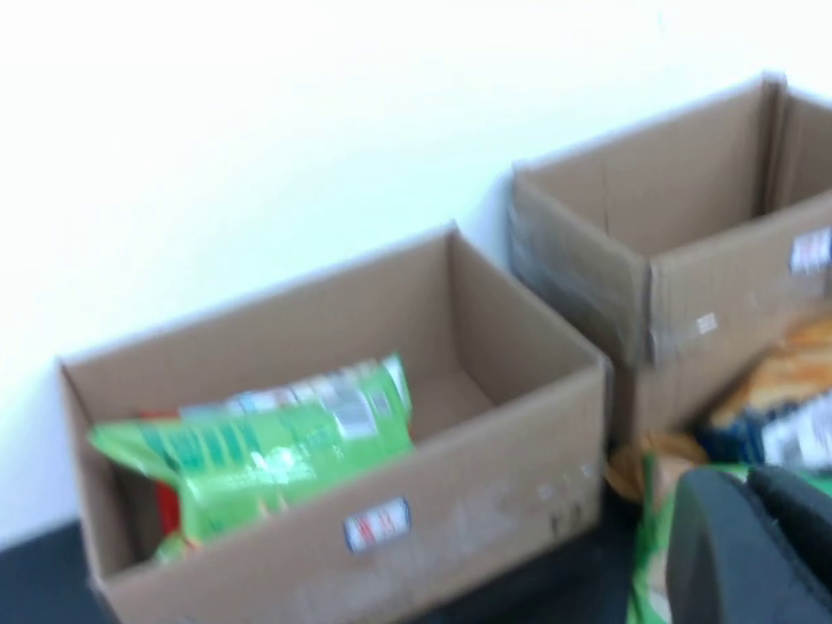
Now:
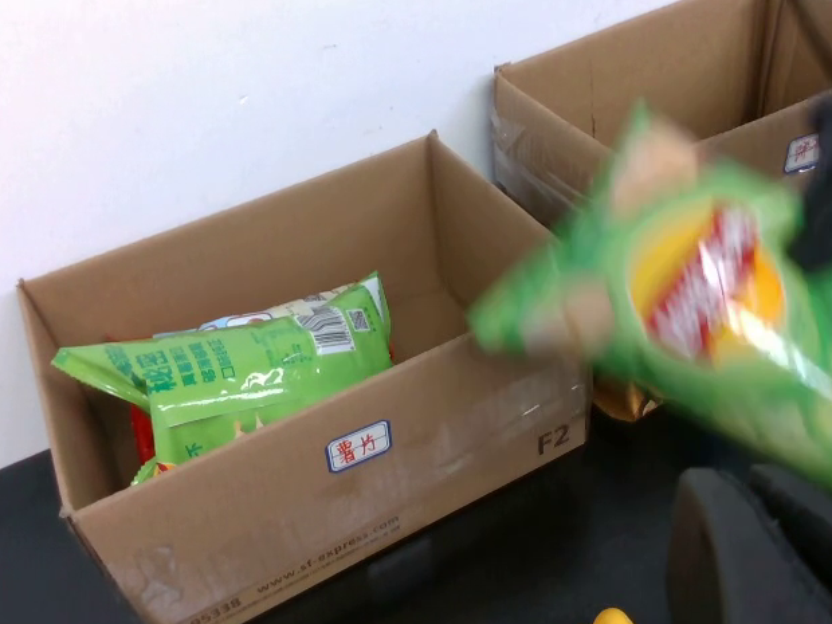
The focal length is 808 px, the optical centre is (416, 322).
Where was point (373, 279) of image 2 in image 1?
[394, 363]
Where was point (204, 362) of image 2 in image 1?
[233, 444]
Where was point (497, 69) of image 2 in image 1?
[515, 166]
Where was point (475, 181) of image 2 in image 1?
[493, 272]
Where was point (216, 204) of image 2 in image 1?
[247, 288]
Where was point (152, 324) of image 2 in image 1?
[181, 400]
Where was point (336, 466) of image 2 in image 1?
[355, 545]
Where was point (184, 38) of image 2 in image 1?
[226, 137]
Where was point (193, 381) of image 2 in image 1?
[223, 463]
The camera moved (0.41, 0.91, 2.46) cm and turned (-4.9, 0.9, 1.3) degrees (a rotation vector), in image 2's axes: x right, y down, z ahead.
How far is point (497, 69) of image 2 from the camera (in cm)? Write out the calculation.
In image 1: (515, 166)
Lens distortion: small
Without the rotation = (515, 166) rotated by (4.9, -0.9, -1.3) degrees = (500, 91)
Shift in y = 91 - 69 = 22 px
Pixels from centre = 91 - 322 = -231 px
Depth = (focal length * move down - pixels from centre * move ahead) / shift = (808 * 0.91 - (-231) * 2.46) / 22 = (735.28 - (-568.26)) / 22 = 1303.54 / 22 = 59.3 cm
